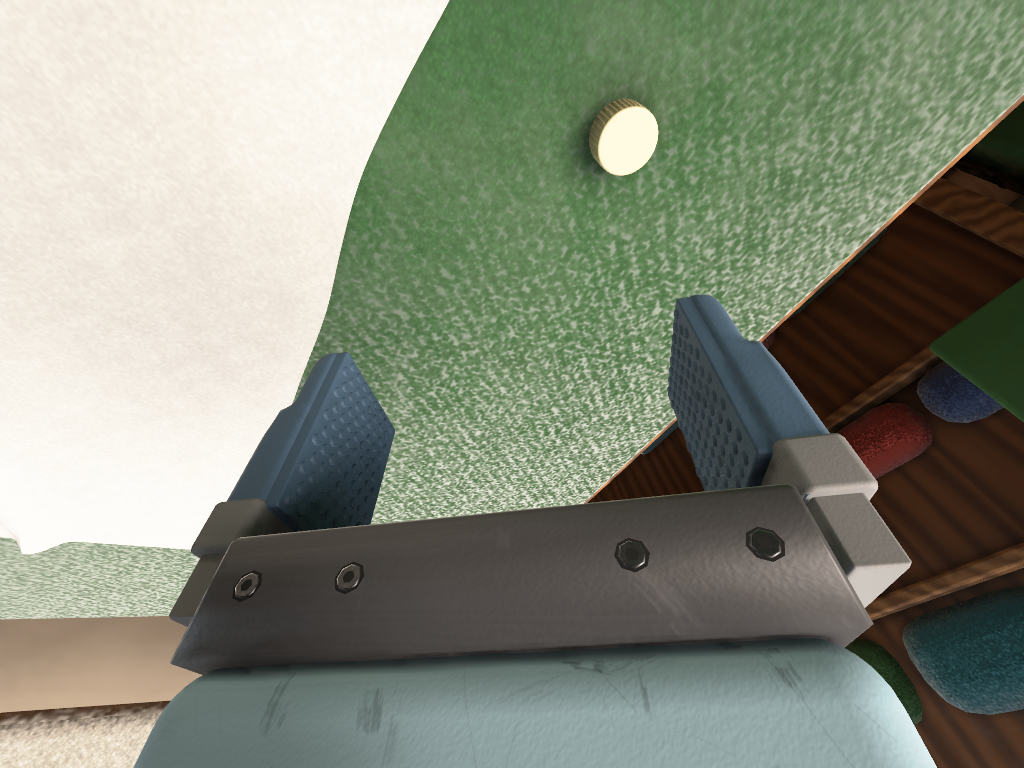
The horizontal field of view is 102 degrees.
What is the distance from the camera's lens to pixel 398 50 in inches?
7.17

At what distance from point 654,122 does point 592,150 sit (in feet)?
0.105

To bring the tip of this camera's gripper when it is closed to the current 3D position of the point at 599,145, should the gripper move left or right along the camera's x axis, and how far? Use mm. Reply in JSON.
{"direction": "right", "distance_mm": 43}

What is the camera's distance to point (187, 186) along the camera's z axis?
0.207 metres

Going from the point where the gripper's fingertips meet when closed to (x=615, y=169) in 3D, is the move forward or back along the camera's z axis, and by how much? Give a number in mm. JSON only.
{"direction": "forward", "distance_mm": 88}

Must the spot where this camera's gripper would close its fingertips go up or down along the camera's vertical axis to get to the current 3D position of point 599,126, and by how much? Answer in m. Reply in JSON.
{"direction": "up", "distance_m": 0.126}

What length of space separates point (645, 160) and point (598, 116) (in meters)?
0.033

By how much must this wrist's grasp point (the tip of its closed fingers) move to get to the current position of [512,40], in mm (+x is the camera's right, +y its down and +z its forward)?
(-1, -151, 55)

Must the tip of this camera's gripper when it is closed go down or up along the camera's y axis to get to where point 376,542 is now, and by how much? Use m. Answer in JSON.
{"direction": "down", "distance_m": 0.029}

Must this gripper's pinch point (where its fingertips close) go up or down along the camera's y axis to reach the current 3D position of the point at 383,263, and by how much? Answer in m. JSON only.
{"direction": "up", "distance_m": 0.070}

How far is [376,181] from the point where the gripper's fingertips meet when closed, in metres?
0.155

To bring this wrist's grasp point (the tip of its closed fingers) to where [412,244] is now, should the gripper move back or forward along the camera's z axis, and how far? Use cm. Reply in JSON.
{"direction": "forward", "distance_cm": 11.6}

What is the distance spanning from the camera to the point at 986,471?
0.825 meters

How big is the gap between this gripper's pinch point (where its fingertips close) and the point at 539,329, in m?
0.183

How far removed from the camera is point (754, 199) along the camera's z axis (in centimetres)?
26.1

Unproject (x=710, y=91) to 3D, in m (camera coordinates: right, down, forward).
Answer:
(0.102, -0.151, 0.214)

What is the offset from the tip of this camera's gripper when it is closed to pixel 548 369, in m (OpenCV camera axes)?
(0.029, -0.009, 0.210)

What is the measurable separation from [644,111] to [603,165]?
2.9cm

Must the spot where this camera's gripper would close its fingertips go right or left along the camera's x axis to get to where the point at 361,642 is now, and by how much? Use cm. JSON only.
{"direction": "left", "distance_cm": 2.2}

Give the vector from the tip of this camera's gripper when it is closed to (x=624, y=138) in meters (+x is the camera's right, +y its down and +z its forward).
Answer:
(0.056, -0.120, 0.077)
